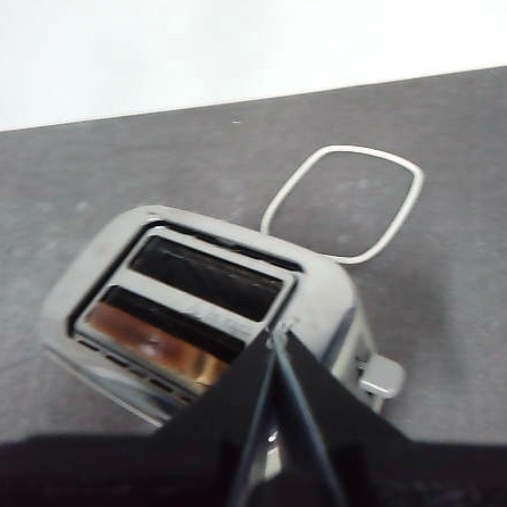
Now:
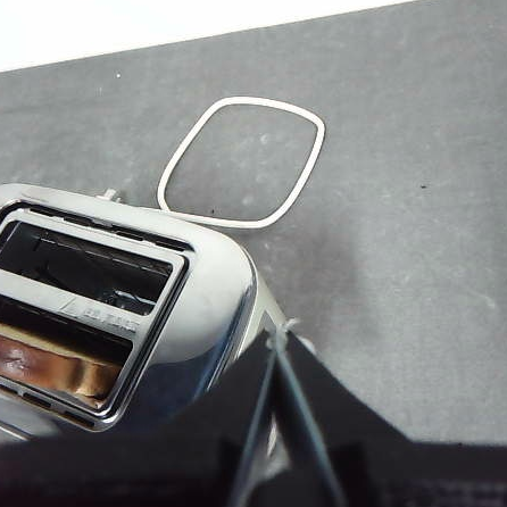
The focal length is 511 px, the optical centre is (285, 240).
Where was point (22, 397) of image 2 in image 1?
[149, 381]
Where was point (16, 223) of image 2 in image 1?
[154, 237]
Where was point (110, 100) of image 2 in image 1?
[227, 143]
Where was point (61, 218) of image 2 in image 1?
[193, 236]
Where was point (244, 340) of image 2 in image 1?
[341, 354]
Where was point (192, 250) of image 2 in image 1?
[302, 271]
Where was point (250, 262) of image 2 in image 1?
[352, 286]
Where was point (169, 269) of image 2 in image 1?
[280, 286]
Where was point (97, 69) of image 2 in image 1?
[217, 116]
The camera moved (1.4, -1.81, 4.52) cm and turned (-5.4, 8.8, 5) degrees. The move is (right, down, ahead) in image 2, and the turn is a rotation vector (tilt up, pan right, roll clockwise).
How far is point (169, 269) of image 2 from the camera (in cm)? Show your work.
Match in image 1: (280, 286)
Lens distortion: small
With the camera's turn undone = (280, 286) rotated by (5.4, -8.8, -5) degrees = (203, 242)
Parallax in x = 203 - 169 = 34 px
Pixels from centre = 203 - 285 = -82 px
Depth = (focal length · move right - pixels from centre · move ahead) / parallax = (511 · 1.4 - (-82) · 4.52) / 34 = (715.4 - (-370.64)) / 34 = 1086.04 / 34 = 31.9 cm
